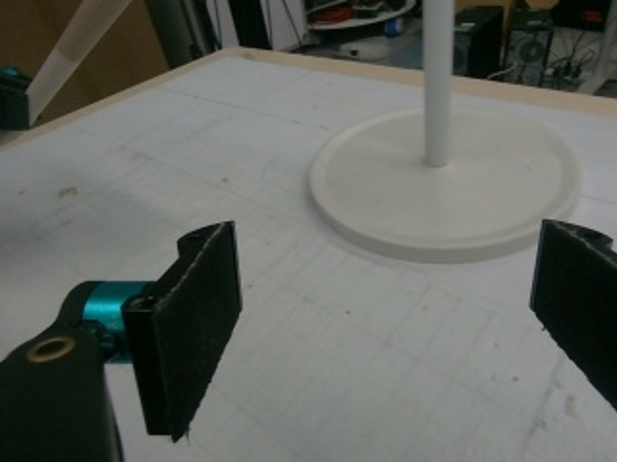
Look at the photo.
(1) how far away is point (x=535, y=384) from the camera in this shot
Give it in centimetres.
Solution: approximately 18.9 centimetres
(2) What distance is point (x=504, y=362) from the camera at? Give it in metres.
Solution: approximately 0.200 metres
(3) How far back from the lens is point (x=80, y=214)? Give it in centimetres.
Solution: approximately 37.7 centimetres
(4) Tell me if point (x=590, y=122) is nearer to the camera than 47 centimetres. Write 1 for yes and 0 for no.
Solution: 1
